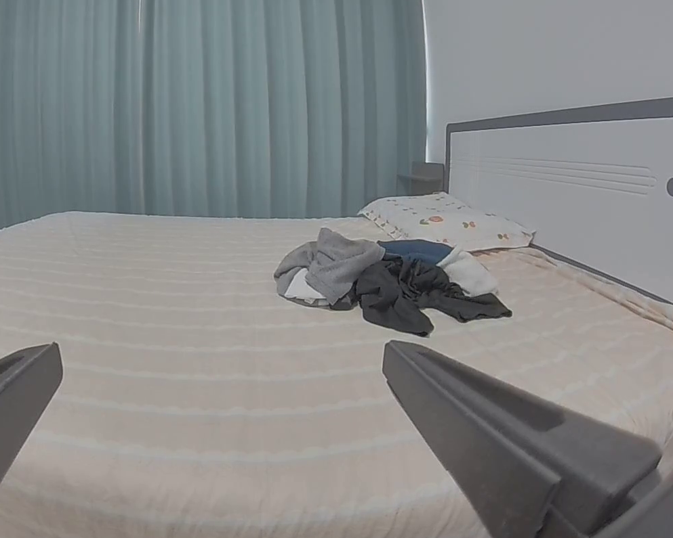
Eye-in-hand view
nearer item, point <400, 302> vs point <129, 189>: point <400, 302>
nearer item, point <64, 17> vs point <395, 243>: point <395, 243>
nearer item, point <165, 132> vs point <219, 421>: point <219, 421>
straight-line distance point <219, 421> to point <165, 132>: 5.9 feet
point <343, 175> observed depth: 6.6 feet
